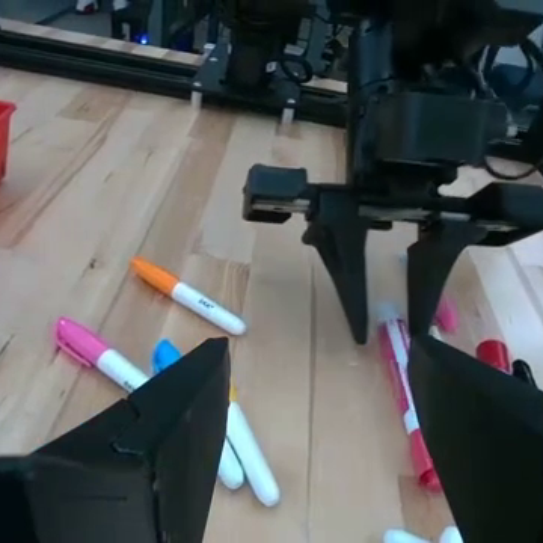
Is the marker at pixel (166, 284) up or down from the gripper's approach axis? Down.
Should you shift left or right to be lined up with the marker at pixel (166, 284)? Left.
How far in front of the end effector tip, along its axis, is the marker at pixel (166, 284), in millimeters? 184 mm.
